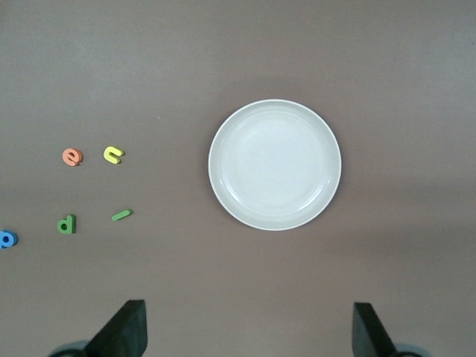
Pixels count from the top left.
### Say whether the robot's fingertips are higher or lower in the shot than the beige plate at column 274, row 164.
lower

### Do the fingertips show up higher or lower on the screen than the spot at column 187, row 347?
higher

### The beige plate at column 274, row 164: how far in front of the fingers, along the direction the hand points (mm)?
387

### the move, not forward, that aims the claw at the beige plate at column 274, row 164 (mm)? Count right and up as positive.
[12, 43]

